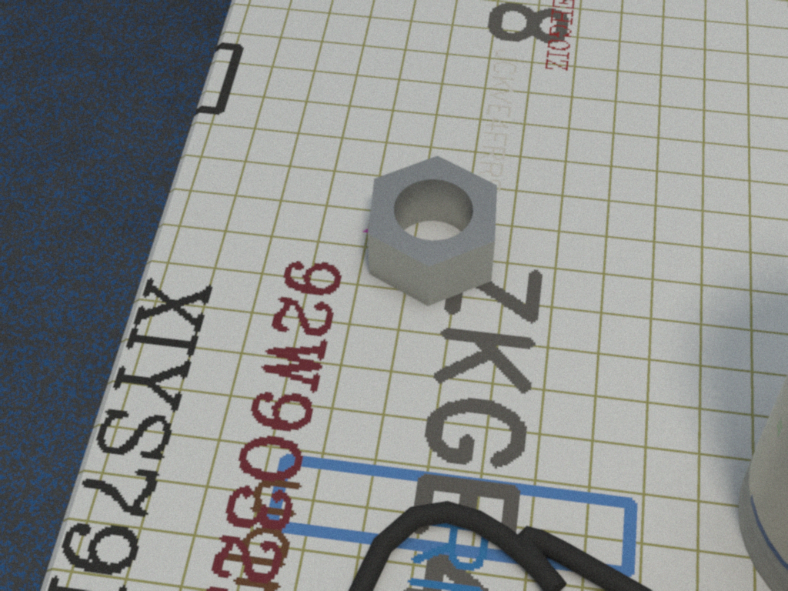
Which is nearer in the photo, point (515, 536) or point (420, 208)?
point (515, 536)

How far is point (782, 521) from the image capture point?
33.5cm

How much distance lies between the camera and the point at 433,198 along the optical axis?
0.42 metres

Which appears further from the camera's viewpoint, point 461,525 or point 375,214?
point 375,214

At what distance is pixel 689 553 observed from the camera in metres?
0.36

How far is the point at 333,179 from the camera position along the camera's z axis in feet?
1.45

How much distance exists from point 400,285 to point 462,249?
0.084 ft

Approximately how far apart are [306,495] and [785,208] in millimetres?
185

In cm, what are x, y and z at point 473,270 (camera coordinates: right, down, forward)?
(2.4, -0.8, 40.8)

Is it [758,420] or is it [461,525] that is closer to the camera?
[461,525]

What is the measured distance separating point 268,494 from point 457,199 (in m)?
0.11

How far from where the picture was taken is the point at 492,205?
1.344 feet

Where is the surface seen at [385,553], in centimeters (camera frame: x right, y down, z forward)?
(-0.2, 6.9, 35.7)

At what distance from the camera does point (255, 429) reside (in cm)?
38.6

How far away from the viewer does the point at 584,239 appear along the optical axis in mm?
427

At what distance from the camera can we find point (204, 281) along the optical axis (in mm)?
418
